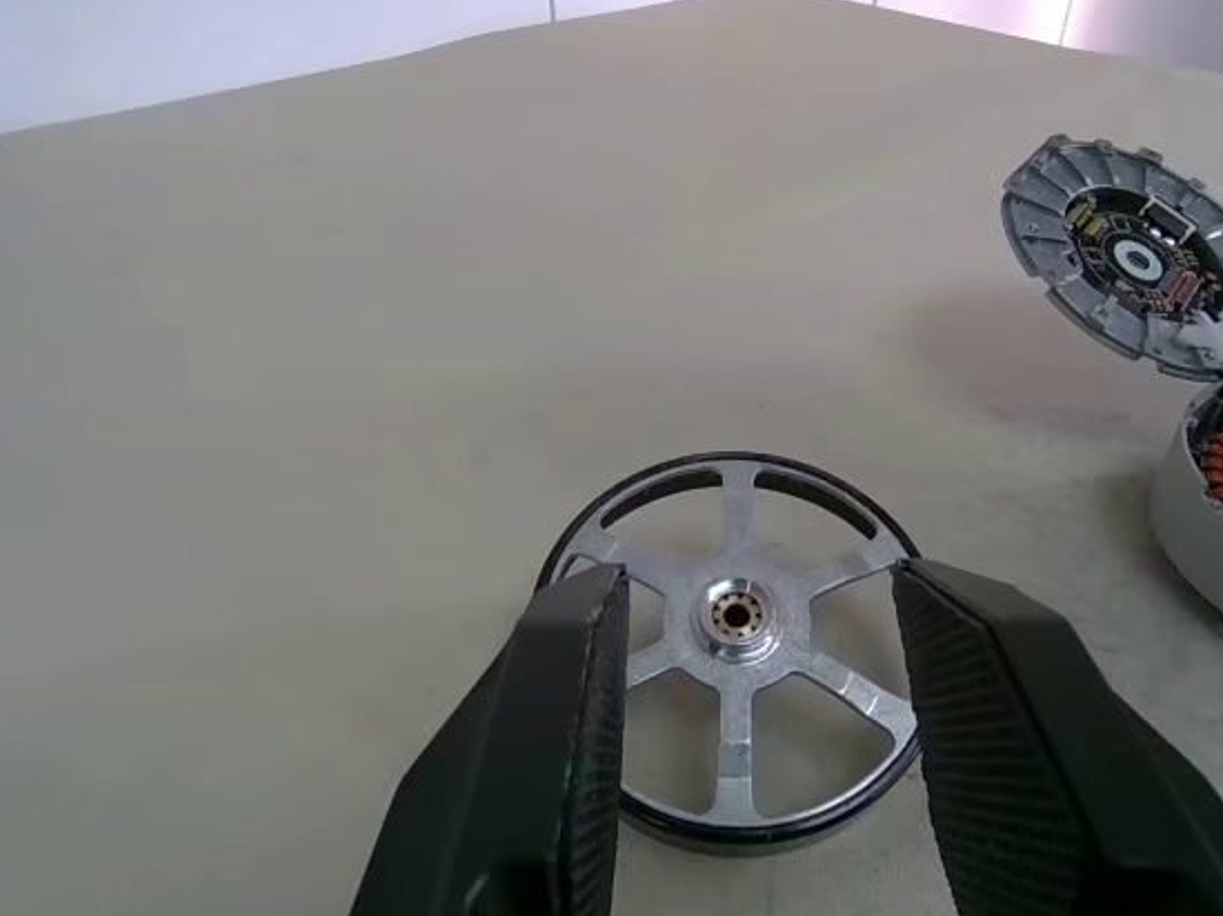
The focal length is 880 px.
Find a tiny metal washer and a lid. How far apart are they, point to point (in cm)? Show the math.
Tiny metal washer: at (734, 608), depth ≈ 17.6 cm
Lid: at (1144, 261), depth ≈ 25.9 cm
Offset in the image plane ≈ 15.9 cm
Depth offset = 25.9 - 17.6 = 8.3 cm
Total distance = √(offset in the image plane² + depth offset²) = √(15.9² + 8.3²) = 17.9 cm
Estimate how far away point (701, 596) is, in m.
0.18
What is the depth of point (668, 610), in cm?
17.7
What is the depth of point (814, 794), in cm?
17.3
